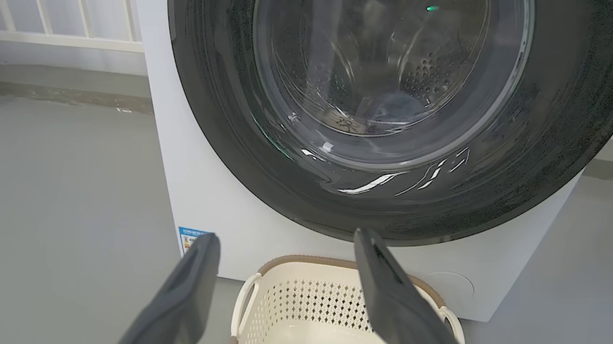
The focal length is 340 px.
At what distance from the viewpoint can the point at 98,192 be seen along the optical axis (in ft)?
2.752

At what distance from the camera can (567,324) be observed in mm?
608

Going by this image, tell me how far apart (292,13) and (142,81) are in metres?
1.092

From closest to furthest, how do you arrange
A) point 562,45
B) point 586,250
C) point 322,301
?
1. point 562,45
2. point 322,301
3. point 586,250

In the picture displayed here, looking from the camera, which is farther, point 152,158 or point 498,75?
point 152,158

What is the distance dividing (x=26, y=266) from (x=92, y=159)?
0.429 metres

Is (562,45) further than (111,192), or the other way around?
(111,192)

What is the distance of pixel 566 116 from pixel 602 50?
6.7 centimetres

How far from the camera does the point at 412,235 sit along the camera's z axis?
1.466 ft

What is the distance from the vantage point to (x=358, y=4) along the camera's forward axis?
0.386 m

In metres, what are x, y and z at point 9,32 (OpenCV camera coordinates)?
(-1.132, -0.534, 1.212)

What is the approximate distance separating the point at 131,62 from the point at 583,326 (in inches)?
60.79

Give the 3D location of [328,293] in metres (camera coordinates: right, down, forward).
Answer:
(0.035, 0.200, 0.546)

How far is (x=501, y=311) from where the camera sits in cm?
62.2

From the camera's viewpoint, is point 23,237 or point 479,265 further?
point 23,237

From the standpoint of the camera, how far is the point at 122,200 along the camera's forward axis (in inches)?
32.42

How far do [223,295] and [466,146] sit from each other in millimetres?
470

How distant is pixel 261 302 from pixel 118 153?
2.522ft

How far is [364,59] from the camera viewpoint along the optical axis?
417 millimetres

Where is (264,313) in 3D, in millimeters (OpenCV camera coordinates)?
(-66, 224, 518)

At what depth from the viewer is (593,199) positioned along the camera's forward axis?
1.012 metres

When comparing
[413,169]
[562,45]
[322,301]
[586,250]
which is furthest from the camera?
[586,250]

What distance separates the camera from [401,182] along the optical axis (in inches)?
16.95
